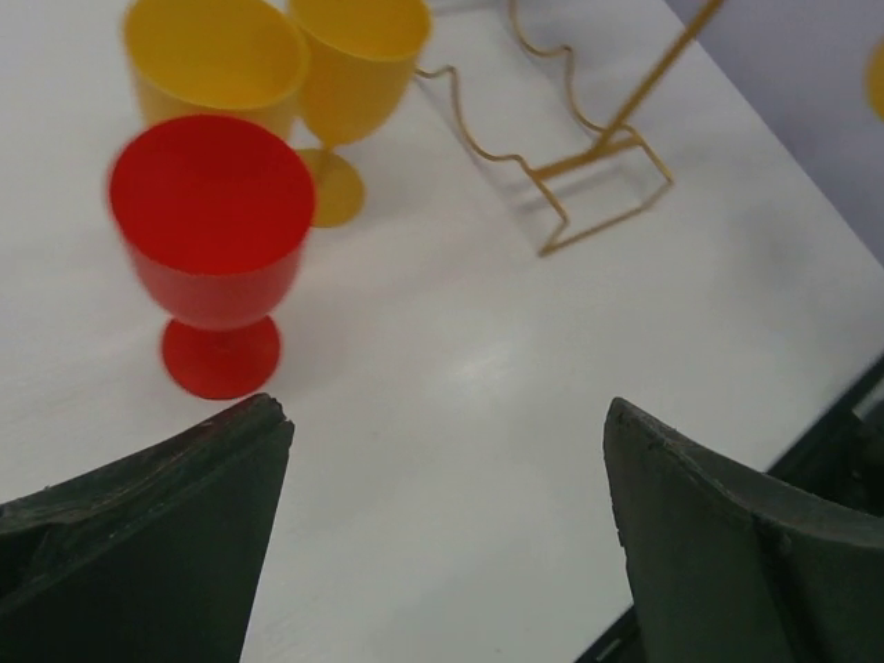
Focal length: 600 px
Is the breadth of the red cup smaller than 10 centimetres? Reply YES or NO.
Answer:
YES
